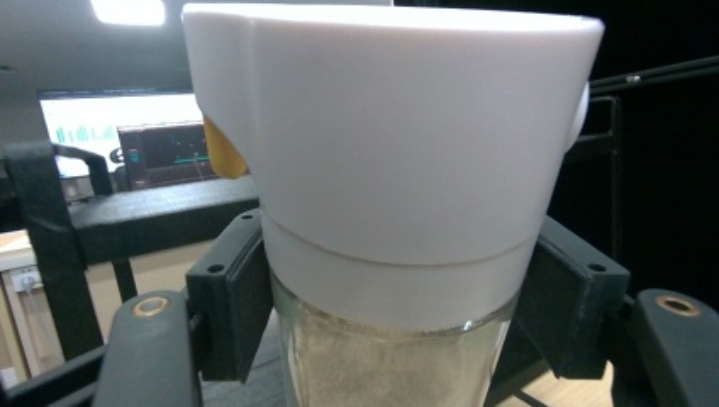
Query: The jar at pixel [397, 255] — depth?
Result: about 2.3 inches
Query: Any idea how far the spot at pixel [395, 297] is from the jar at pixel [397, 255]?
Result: about 0.4 inches
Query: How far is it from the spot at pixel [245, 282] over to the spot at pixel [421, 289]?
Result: about 1.4 inches
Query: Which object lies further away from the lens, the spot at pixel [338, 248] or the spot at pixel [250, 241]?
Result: the spot at pixel [250, 241]
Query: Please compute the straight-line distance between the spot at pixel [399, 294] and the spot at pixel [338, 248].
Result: about 0.5 inches
